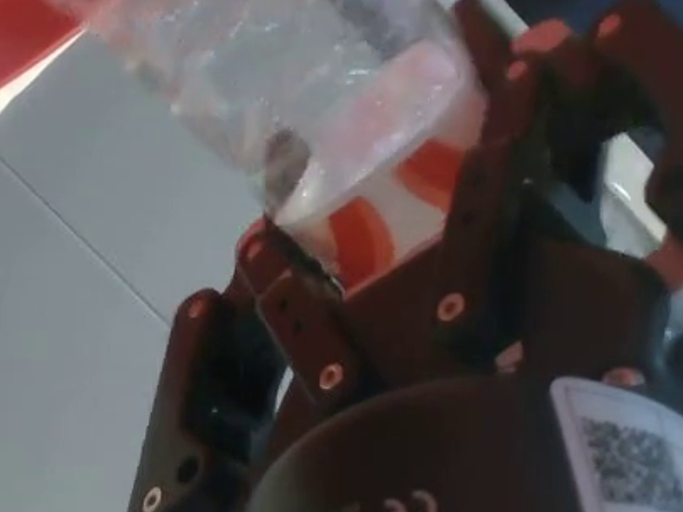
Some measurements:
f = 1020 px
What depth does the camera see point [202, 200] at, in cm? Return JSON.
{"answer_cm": 125.2}

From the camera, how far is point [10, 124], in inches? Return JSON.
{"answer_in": 47.4}

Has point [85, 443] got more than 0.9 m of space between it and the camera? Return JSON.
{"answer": true}

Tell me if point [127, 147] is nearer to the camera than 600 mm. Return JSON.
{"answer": false}

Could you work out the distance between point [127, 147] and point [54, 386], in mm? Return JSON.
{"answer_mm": 313}

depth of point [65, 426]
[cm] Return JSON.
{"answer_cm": 127.8}

